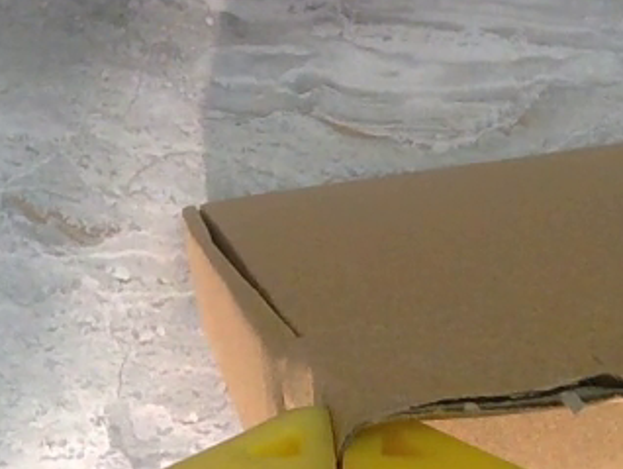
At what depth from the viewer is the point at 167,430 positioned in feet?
0.836

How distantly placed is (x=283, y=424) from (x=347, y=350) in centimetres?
3.2

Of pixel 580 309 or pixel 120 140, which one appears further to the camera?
pixel 120 140

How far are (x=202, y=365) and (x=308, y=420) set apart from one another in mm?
173

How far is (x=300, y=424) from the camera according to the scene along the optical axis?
0.086 metres

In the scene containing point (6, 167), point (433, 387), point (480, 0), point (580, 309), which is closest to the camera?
point (433, 387)

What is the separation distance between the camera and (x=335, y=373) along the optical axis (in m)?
0.109

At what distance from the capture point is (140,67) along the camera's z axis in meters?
0.242

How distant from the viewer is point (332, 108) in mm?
257

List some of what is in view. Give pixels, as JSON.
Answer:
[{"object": "paper box", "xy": [549, 261]}]

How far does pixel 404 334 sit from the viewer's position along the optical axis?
0.121m

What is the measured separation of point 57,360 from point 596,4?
224mm

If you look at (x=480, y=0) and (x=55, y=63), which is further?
(x=480, y=0)

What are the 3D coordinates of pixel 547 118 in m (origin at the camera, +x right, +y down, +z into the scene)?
(0.086, -0.042, 0.275)

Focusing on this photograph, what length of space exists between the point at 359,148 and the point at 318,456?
0.189 metres

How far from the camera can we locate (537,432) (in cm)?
10.5

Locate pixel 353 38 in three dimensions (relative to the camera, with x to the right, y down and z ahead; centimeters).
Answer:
(1.4, -6.7, 25.6)

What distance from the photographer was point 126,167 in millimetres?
244
